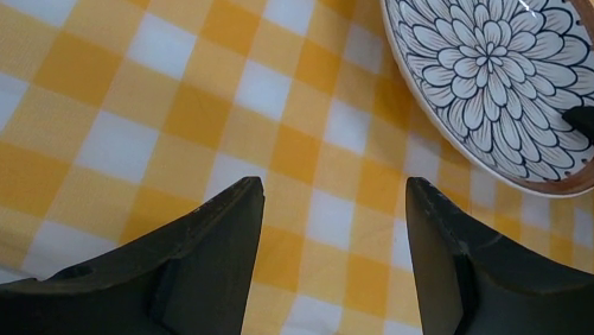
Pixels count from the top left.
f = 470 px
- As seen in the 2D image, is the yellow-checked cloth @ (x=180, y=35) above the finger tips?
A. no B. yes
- B.
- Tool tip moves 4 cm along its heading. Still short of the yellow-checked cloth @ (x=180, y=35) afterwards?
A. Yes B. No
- A.
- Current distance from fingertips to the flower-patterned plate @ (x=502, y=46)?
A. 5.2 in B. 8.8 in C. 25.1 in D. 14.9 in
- B.
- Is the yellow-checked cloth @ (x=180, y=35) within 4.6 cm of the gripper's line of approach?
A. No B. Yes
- A.
